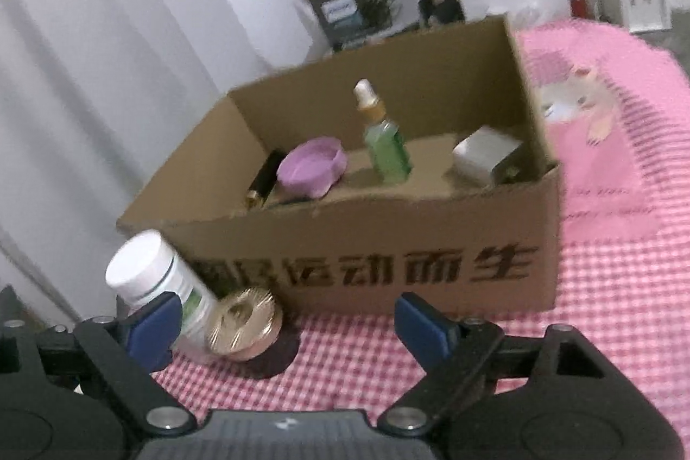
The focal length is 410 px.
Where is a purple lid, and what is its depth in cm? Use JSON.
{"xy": [322, 167], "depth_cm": 45.4}
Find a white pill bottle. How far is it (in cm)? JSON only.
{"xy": [146, 267], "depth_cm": 26.4}
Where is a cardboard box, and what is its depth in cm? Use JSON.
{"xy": [448, 240], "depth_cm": 20.3}
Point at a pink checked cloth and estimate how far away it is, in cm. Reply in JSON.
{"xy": [352, 370], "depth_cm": 25.7}
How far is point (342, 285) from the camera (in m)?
0.27
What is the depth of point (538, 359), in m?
0.07
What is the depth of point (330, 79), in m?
0.41
